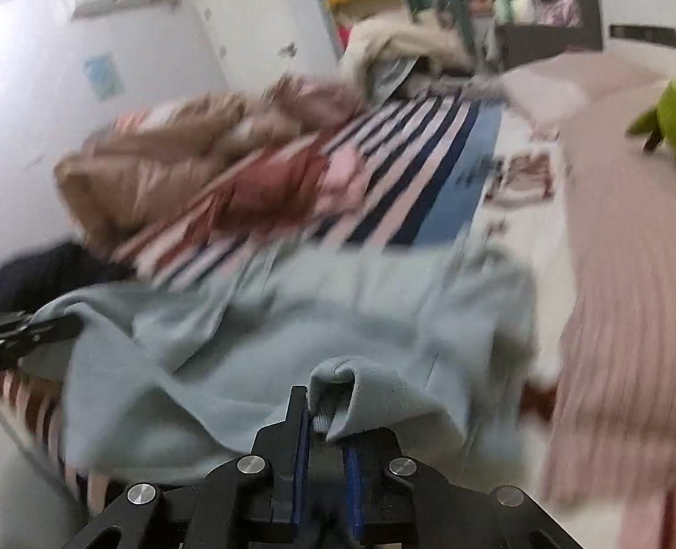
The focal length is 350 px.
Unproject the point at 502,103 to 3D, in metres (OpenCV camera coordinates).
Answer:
(0.506, -0.537, 0.913)

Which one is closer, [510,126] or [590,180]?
[590,180]

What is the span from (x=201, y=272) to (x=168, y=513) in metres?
0.485

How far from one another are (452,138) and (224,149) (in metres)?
0.725

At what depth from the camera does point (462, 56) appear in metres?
1.548

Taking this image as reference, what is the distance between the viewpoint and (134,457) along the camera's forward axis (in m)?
0.153

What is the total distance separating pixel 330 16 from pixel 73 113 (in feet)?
7.018

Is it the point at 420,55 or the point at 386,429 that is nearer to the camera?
the point at 386,429

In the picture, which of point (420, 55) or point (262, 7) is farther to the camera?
point (262, 7)

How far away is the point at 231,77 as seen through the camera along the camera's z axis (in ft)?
10.490

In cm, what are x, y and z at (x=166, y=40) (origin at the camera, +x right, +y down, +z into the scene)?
(-156.1, -227.4, 251.7)

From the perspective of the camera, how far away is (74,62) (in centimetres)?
176.4

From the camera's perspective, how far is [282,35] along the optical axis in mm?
2738

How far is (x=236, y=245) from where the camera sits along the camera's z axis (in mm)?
556

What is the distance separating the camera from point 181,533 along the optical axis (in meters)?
0.056

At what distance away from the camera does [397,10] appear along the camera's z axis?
214.2cm

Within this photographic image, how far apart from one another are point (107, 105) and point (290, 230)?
2696 mm

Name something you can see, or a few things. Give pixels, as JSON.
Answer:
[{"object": "pink bedding", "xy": [672, 308]}]
